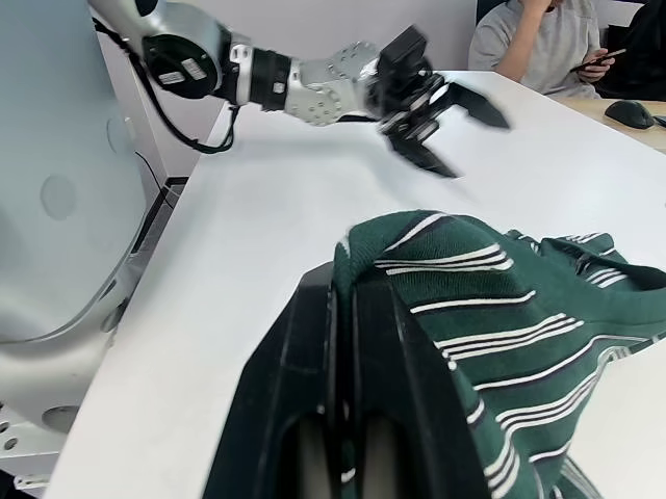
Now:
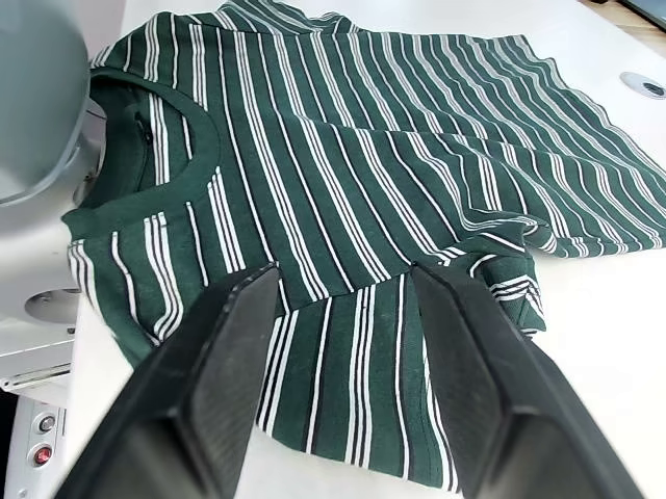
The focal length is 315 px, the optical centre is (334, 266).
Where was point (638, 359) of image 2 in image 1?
out of view
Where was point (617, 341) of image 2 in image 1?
out of view
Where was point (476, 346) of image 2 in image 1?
on the gripper
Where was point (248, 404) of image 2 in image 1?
on the gripper
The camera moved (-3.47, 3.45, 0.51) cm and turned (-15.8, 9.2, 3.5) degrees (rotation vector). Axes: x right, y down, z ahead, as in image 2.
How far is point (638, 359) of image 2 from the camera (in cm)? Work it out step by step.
Same point in image 1: out of view, so can't triangulate
Depth by eye ≈ 18.0 cm
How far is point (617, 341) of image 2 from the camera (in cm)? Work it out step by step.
Same point in image 1: out of view, so can't triangulate
Depth by eye ≈ 18.5 cm
